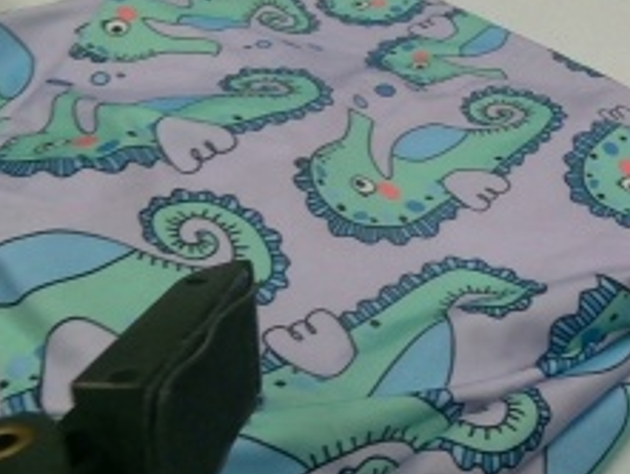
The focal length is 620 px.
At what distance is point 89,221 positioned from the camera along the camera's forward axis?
0.170 metres

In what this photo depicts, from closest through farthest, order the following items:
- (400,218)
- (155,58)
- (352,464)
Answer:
(352,464) → (400,218) → (155,58)

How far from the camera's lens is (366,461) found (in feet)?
0.460

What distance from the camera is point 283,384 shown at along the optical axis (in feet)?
0.501

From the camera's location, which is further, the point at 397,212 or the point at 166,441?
the point at 397,212

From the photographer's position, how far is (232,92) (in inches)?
9.22

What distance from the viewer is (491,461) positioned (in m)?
0.137

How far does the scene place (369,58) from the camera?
0.291 meters

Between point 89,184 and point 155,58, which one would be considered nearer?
point 89,184

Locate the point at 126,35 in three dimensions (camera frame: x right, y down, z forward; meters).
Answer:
(-0.072, -0.079, 0.261)

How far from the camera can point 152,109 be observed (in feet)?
0.696

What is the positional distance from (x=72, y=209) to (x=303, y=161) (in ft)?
0.233

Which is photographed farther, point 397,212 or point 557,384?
point 397,212

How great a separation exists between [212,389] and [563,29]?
0.321 meters

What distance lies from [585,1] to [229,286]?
35.5cm

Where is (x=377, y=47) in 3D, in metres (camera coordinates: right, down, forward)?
(0.031, -0.091, 0.301)

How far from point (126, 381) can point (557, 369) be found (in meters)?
0.125

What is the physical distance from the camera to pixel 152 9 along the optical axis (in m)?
0.274

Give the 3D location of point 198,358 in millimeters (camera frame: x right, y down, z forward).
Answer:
(-14, 15, 77)

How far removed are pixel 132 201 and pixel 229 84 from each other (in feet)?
0.265

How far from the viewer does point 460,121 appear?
0.250 meters

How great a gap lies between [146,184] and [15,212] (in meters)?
0.034

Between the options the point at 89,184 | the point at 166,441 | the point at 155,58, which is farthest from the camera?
the point at 155,58
